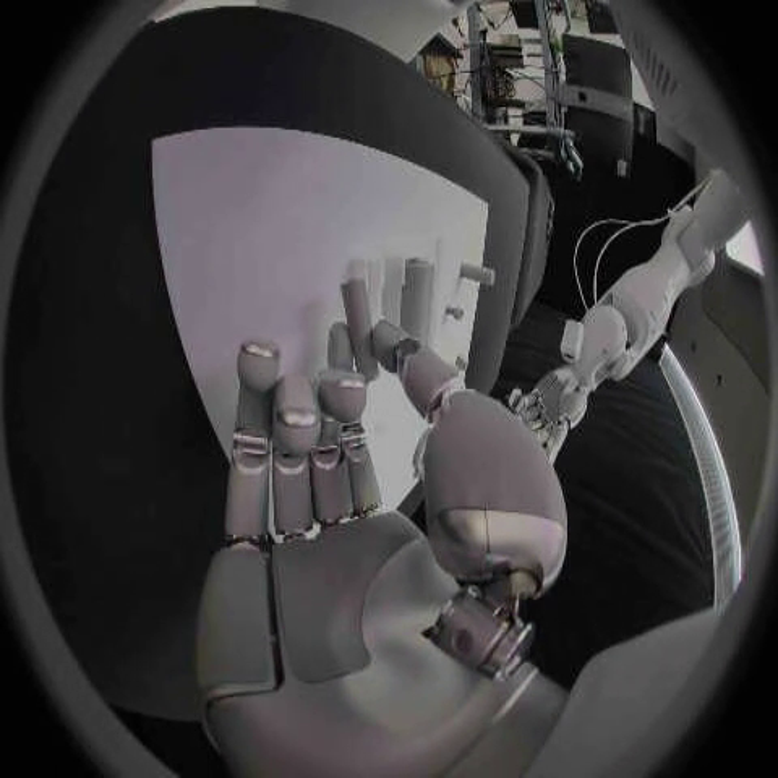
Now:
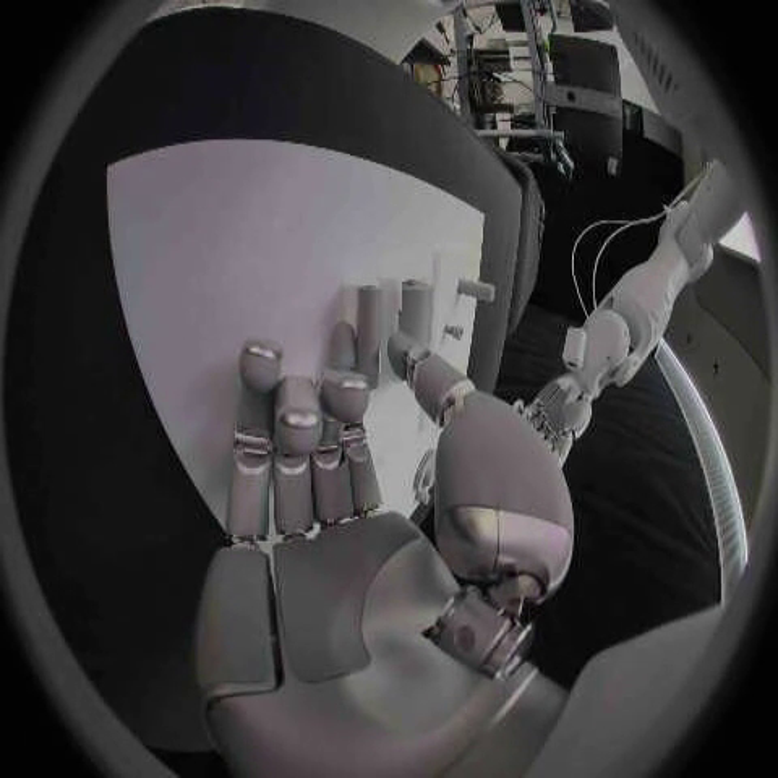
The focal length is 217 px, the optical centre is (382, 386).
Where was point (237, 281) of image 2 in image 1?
[260, 249]
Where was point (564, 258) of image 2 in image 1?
[568, 254]
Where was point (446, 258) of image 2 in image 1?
[448, 244]
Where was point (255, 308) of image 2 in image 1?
[274, 274]
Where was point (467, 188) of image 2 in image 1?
[472, 180]
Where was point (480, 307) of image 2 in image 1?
[481, 291]
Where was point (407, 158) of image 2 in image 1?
[414, 149]
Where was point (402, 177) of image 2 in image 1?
[409, 167]
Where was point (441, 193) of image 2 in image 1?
[446, 183]
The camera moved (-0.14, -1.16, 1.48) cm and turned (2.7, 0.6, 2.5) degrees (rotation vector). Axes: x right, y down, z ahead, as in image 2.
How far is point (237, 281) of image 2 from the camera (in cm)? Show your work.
In image 1: (260, 249)
Lens distortion: too large to triangulate
Depth by eye ≈ 8.1 cm
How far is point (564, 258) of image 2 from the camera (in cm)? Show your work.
In image 1: (568, 254)
Lens distortion: too large to triangulate
Depth by eye ≈ 173.2 cm
